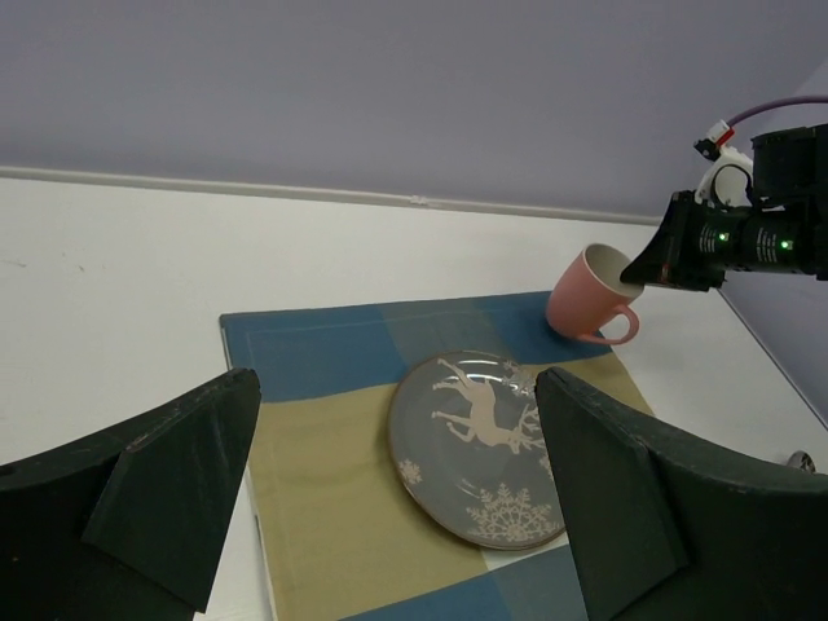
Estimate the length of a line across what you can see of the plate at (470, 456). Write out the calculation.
Actual size ≈ 20.2 cm
Edges: (450, 353), (489, 548)
Apparent size = √((489 − 450)² + (548 − 353)²) = 199 px
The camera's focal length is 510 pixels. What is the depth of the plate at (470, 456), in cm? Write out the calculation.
Depth = focal length × actual size ÷ apparent size = 510 × 20.2 ÷ 199 = 51.8 cm
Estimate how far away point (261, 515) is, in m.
0.41
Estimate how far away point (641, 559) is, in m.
0.08
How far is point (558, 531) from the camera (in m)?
0.46
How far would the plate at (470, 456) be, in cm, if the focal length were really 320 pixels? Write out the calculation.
Depth = focal length × actual size ÷ apparent size = 320 × 20.2 ÷ 199 = 32.5 cm
